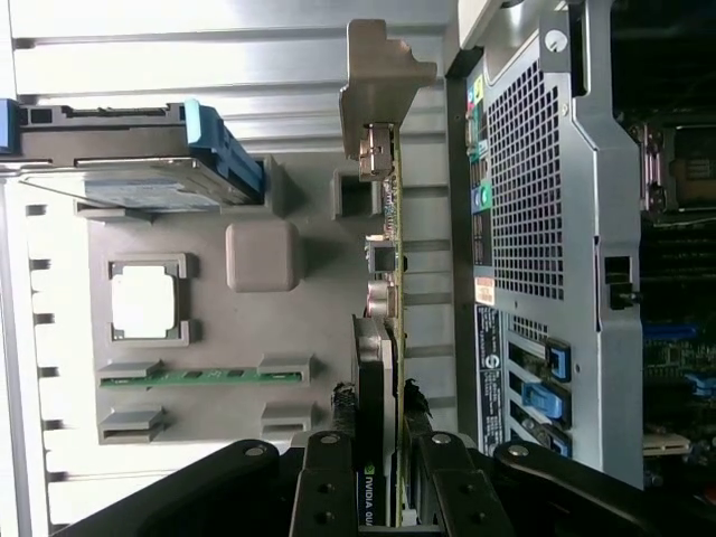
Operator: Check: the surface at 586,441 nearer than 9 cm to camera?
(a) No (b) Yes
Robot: a
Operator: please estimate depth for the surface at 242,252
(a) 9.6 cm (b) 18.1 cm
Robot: b
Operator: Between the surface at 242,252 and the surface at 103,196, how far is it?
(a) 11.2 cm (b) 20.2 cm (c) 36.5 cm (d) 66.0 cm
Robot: a
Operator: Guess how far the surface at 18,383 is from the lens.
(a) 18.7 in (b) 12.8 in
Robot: b
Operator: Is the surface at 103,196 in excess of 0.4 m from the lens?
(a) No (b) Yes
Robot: a
